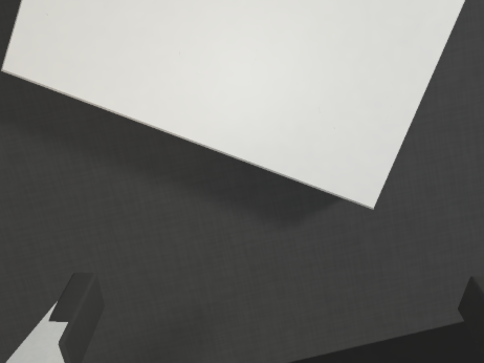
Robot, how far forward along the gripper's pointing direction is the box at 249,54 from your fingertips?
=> 6.0 centimeters
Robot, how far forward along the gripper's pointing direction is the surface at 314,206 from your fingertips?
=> 6.4 centimeters
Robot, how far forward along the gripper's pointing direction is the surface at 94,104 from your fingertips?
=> 5.2 centimeters
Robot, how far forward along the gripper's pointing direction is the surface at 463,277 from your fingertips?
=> 5.6 centimeters
